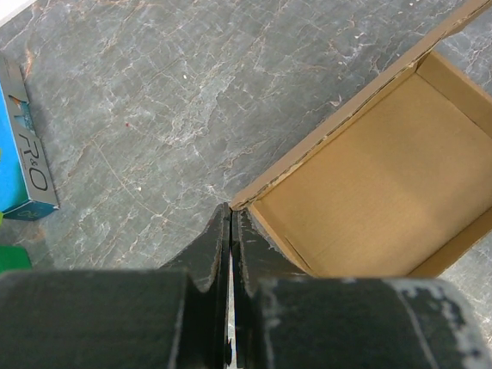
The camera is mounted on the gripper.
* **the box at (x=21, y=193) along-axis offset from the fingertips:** 0.104 m
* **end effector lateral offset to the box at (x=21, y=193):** Left: 0.198 m
